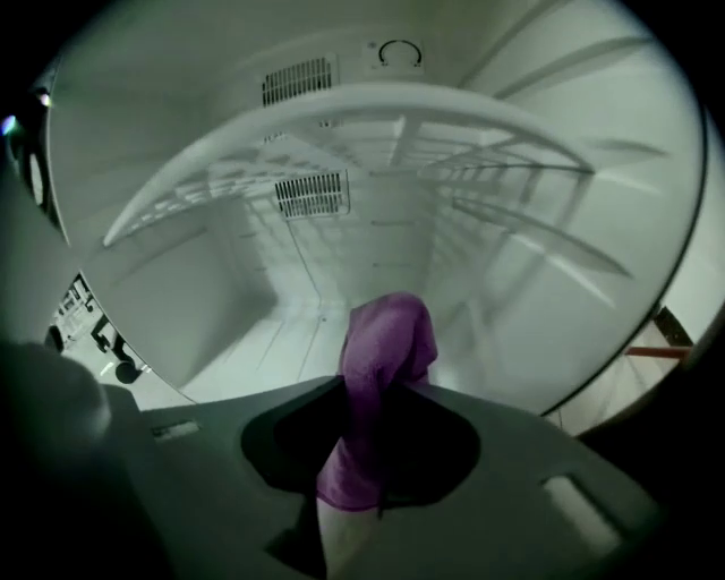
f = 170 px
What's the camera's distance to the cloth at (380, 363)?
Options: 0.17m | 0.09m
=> 0.09m
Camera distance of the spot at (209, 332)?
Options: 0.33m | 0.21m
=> 0.21m
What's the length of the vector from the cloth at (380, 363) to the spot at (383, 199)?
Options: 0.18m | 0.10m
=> 0.18m
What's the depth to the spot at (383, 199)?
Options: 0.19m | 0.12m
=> 0.19m
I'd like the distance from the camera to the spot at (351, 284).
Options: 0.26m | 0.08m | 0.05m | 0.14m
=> 0.26m
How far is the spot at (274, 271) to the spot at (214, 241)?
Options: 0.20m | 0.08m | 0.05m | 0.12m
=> 0.12m
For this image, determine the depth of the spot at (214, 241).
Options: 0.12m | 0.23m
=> 0.23m
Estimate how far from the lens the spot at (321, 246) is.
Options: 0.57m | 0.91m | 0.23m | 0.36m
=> 0.23m
